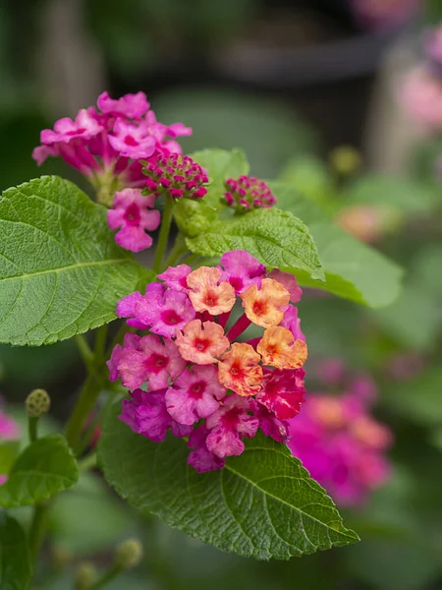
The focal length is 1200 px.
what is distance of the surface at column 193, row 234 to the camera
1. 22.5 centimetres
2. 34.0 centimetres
1
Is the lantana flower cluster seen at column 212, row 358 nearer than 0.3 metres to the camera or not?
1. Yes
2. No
1
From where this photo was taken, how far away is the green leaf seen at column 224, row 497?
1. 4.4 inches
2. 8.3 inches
2
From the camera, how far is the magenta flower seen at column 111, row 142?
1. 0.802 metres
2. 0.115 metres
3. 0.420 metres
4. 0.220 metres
4
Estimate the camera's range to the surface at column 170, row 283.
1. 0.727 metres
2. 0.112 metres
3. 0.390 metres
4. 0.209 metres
4
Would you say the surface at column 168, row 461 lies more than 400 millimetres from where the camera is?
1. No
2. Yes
1
